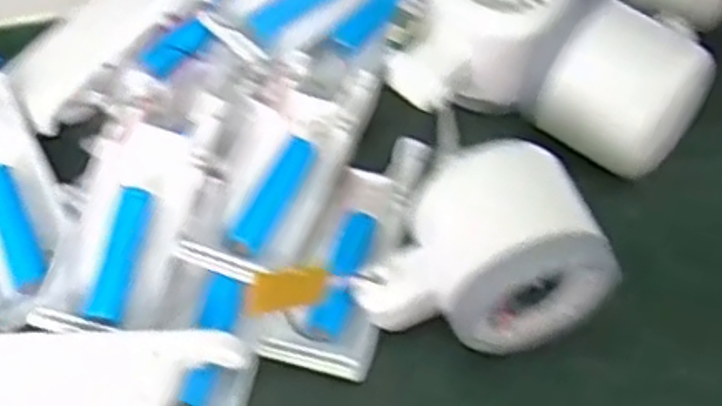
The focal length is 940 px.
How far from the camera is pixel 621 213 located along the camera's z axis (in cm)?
37.5

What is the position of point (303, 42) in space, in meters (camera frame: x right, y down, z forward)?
(-0.025, -0.070, 0.406)

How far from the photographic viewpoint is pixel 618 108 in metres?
0.35

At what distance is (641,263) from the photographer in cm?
36.2

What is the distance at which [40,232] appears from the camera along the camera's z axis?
0.36 meters

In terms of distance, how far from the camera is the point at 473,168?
321 millimetres

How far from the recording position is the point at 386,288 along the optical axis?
32.6cm

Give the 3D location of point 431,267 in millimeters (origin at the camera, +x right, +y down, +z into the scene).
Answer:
(24, 22, 322)

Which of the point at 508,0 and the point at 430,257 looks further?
the point at 508,0

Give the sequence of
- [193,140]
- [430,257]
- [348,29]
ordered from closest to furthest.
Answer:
[430,257]
[193,140]
[348,29]

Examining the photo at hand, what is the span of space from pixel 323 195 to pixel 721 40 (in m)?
0.20

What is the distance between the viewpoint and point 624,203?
0.38 meters

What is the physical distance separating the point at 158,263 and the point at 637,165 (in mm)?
190

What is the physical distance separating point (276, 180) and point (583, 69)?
12.3 cm

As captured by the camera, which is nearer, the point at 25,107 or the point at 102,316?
the point at 102,316

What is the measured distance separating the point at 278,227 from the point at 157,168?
0.175 feet

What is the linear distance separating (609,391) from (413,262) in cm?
8.5

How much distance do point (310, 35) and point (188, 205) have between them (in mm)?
99

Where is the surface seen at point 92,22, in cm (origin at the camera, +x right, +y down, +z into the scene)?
(-11.6, -7.8, 40.3)

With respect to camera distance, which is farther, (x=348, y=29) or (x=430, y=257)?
(x=348, y=29)

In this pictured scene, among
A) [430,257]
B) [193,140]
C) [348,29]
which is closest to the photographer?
[430,257]

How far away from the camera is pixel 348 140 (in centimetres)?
37.2

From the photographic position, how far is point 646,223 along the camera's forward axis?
1.220 feet
